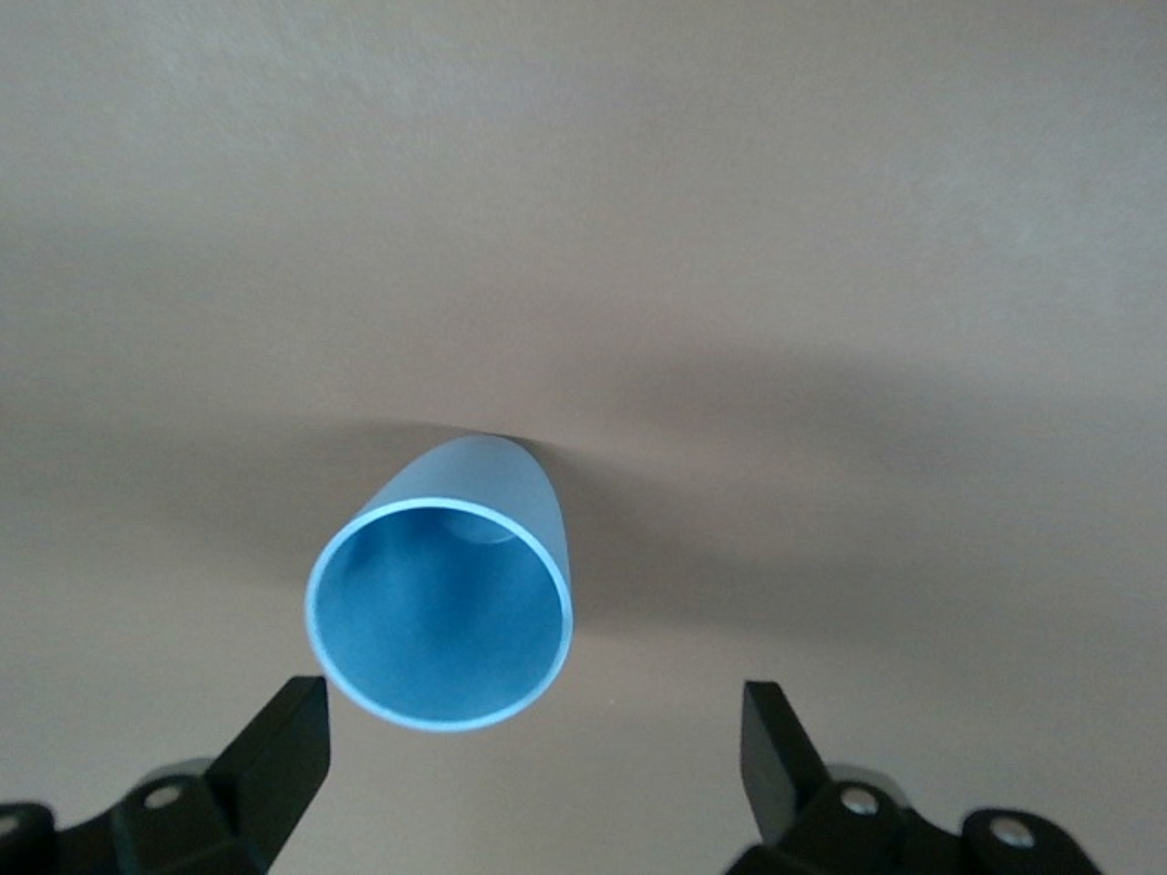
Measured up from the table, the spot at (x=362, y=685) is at 3.9 inches.
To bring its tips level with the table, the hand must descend 5.8 inches.
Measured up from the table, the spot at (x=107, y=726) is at 0.0 inches.
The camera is 11.2 inches above the table.
